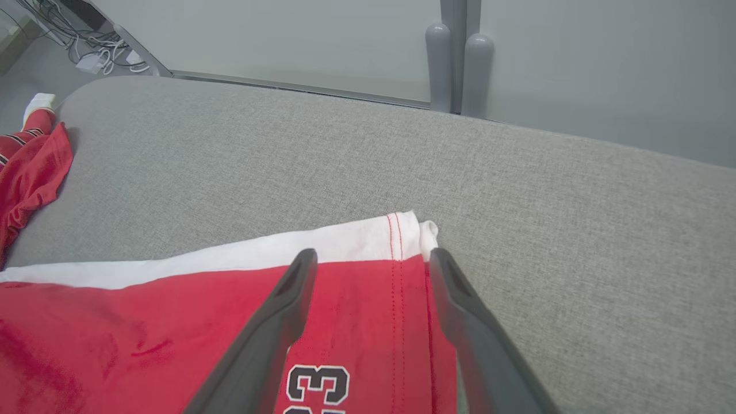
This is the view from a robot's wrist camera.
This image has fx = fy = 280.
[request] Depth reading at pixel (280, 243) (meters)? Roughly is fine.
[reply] Somewhere near 0.18 metres.
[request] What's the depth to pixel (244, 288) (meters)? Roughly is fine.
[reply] It's 0.17 metres away.
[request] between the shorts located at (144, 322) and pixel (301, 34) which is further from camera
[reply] Pixel (301, 34) is further.
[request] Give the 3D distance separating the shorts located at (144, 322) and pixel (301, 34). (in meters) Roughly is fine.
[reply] I'd say 0.58 metres.
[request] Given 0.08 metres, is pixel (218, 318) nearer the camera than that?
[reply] no
